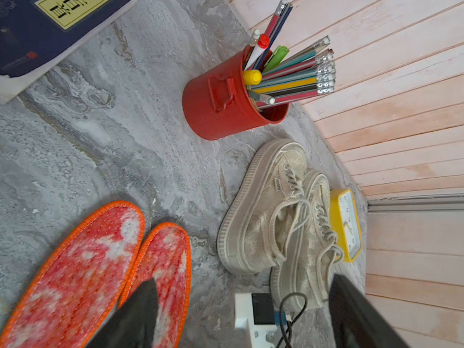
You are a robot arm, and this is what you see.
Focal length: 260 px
* **the red-orange insole @ column 73, row 292 distance from viewpoint (centimeters):** 22.8
* **tool tip to the beige sneaker @ column 267, row 211 (centimeters):** 28.0
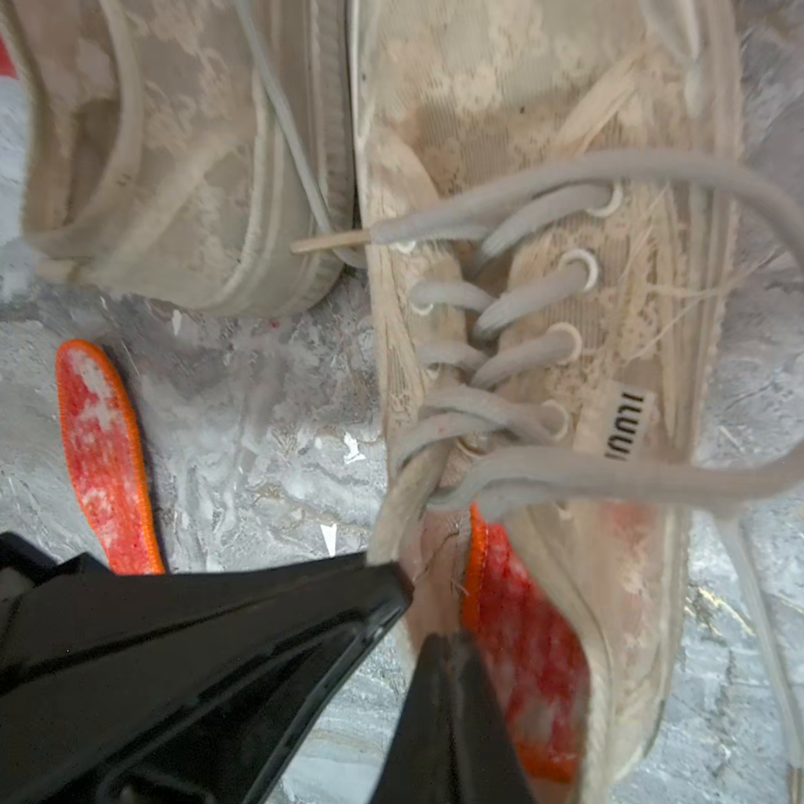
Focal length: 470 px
* **the shoe @ column 547, row 96 distance from viewpoint (centimeters):** 11.9
* **tool tip to the orange-red insole @ column 102, row 439 (centimeters):** 29.3
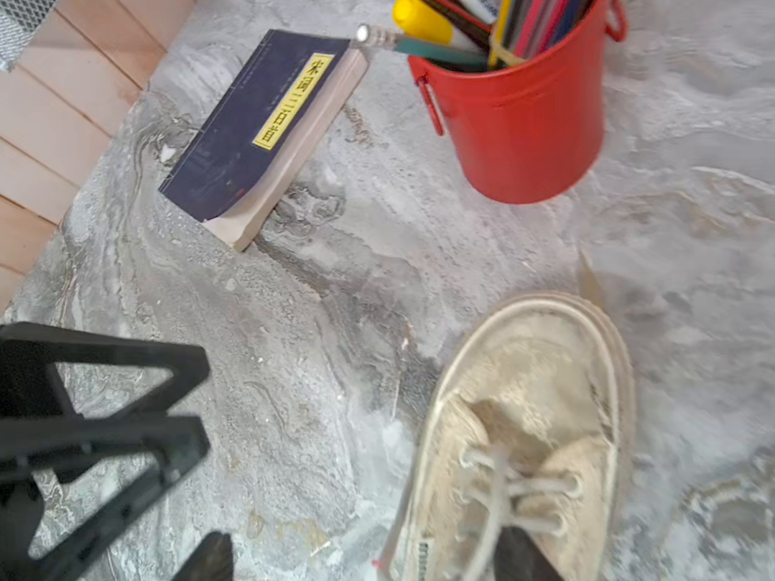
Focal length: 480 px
* **the red pencil cup @ column 526, row 114 distance from viewpoint (centimeters):** 24.2
* **tool tip to the dark blue book @ column 268, row 99 (centimeters):** 40.6
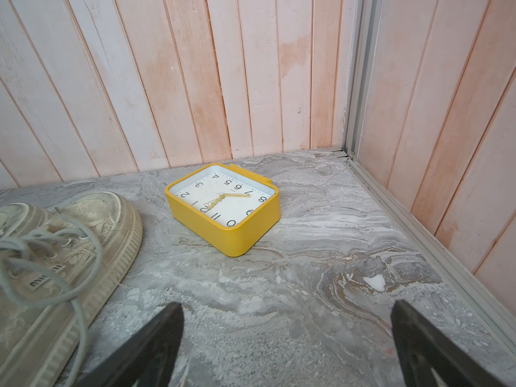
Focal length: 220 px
* **the shoe @ column 70, row 261 distance from viewpoint (centimeters):** 20.2
* **tool tip to the yellow clock @ column 224, row 200 (centimeters):** 21.7
